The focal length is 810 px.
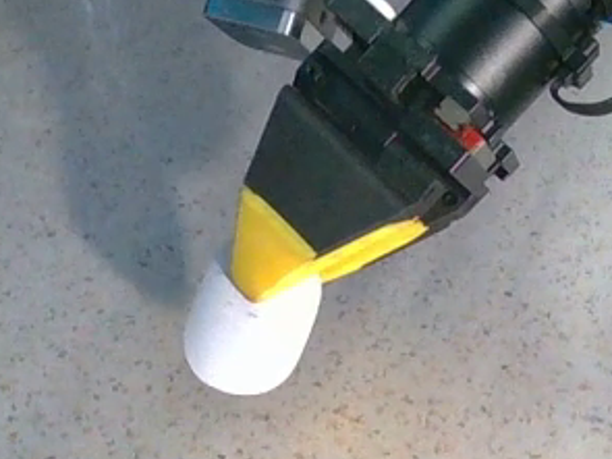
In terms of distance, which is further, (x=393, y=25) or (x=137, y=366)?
(x=137, y=366)

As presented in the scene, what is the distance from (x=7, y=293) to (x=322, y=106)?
0.20m

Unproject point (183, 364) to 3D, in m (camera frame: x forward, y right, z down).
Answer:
(0.346, -0.051, 0.057)

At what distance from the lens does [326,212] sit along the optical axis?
0.852 feet

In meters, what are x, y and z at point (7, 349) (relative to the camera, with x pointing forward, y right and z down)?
(0.353, -0.125, 0.051)

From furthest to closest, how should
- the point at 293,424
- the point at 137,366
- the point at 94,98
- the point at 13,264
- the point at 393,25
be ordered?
the point at 94,98 → the point at 13,264 → the point at 137,366 → the point at 293,424 → the point at 393,25

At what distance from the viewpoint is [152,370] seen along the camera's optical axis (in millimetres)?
343

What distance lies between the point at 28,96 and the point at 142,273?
189 millimetres

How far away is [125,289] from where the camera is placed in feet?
1.25

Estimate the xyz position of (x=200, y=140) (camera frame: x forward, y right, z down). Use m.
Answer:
(0.478, -0.061, -0.052)

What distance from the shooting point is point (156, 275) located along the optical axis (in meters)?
0.39

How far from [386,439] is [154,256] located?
0.15m

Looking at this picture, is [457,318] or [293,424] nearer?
[293,424]

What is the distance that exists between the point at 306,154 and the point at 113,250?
17.2 centimetres

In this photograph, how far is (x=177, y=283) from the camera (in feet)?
1.26

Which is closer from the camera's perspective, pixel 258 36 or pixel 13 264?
pixel 258 36

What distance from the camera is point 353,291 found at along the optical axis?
37.9cm

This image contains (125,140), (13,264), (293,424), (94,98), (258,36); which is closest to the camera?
(258,36)

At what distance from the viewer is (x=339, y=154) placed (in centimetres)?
25.6

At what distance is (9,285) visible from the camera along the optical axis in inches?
15.10

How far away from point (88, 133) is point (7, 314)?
14.8cm

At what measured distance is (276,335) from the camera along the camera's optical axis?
288 millimetres

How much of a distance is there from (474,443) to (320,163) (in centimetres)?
13.3
